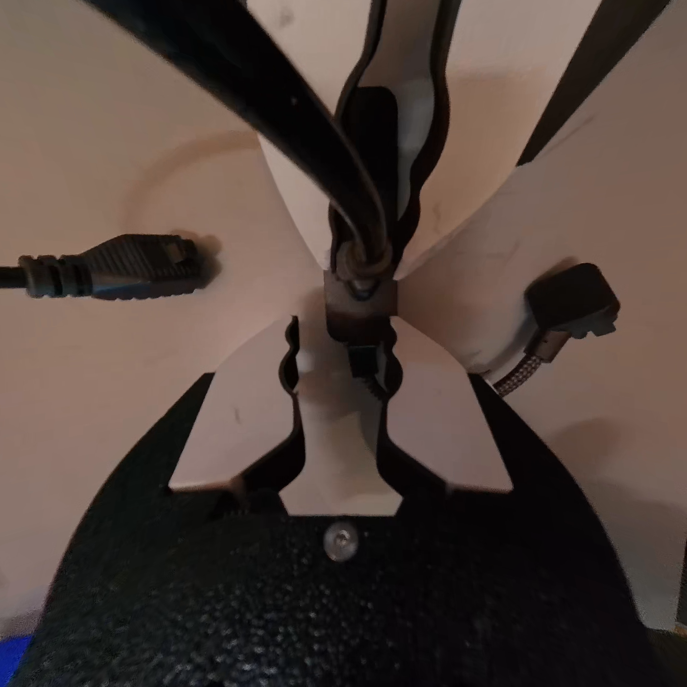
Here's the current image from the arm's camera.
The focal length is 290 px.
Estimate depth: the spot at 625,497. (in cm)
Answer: I'd say 20.6 cm.
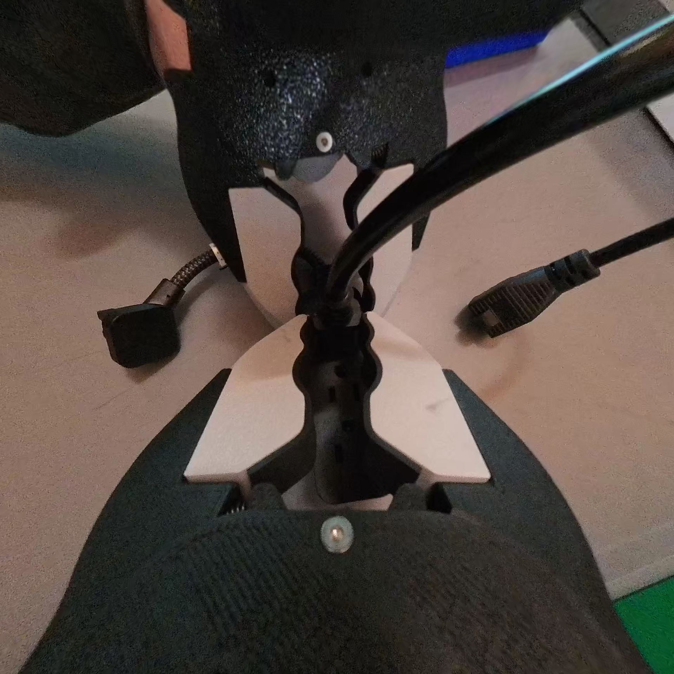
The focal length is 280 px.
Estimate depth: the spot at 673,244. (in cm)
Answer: I'd say 22.3 cm.
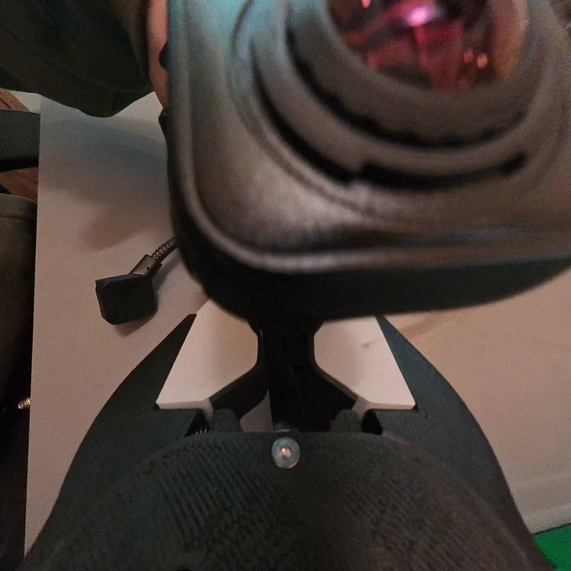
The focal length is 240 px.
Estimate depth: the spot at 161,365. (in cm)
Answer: I'd say 7.3 cm.
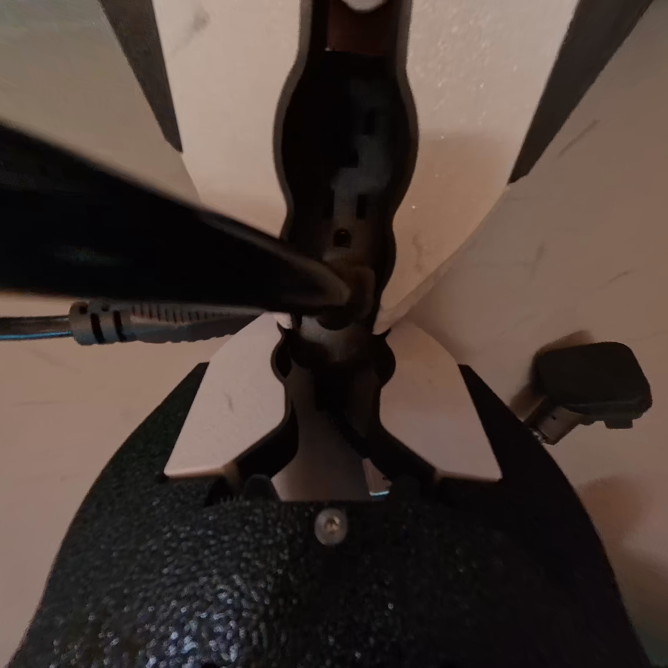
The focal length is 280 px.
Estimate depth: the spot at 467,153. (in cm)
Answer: I'd say 5.8 cm.
